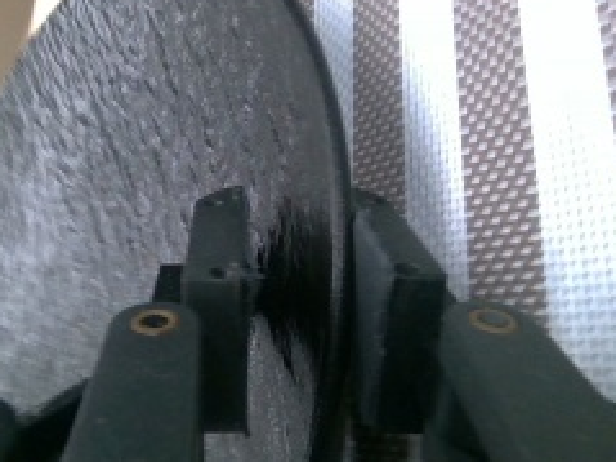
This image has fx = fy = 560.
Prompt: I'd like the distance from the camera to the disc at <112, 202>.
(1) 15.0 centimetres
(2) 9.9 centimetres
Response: 1

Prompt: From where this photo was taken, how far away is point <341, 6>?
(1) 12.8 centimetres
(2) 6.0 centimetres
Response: 1

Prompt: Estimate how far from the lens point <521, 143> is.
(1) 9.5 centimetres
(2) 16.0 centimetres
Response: 1

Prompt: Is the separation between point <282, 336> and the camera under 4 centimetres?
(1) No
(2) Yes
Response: 1

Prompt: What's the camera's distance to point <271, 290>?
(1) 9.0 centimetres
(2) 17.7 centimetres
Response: 1

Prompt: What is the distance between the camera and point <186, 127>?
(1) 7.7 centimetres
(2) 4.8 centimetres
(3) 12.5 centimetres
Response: 3

